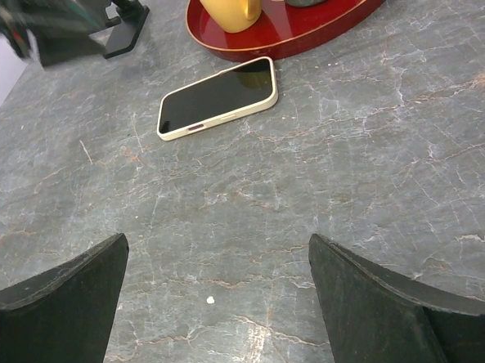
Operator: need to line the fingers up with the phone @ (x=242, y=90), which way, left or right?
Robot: right
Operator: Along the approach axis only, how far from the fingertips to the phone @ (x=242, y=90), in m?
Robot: 0.24
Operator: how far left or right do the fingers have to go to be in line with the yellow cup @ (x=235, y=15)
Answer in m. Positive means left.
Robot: -0.02
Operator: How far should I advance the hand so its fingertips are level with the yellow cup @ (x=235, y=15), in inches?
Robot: 14
